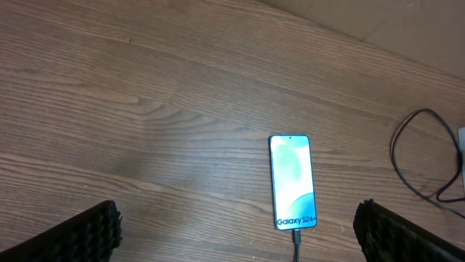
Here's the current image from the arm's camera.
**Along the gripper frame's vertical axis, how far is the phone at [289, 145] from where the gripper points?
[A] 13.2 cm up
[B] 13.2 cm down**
[B]

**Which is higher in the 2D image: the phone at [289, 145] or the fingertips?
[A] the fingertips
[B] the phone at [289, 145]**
[B]

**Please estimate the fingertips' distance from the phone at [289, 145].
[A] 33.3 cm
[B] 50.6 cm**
[A]

